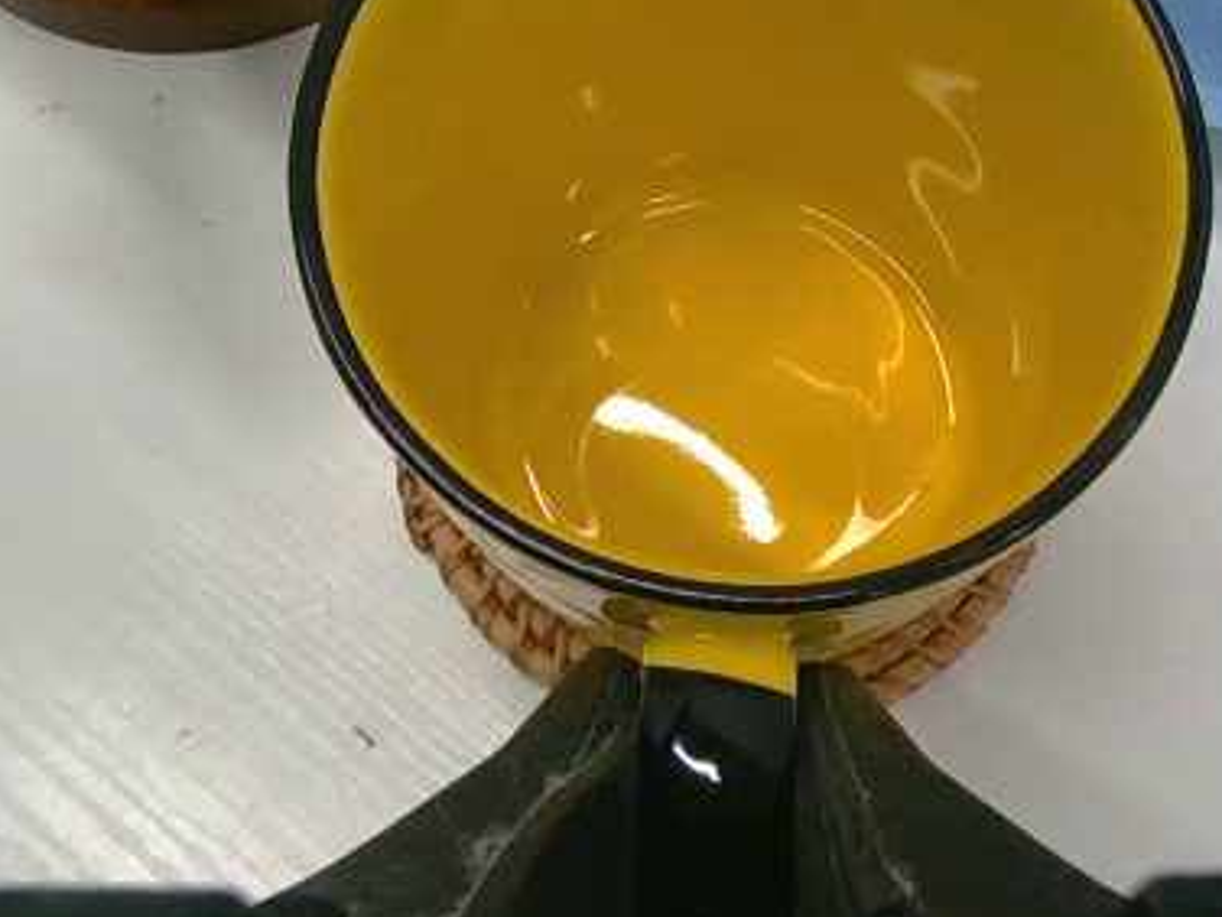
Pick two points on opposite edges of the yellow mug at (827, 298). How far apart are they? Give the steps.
True size ≈ 8.1 cm
Edges: (445, 500), (1199, 103)
Size in the image = sqrt((1199 - 445)^2 + (500 - 103)^2) = 852 px
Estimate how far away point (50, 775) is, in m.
0.19
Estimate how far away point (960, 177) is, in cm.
15.5
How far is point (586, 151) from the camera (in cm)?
15.8
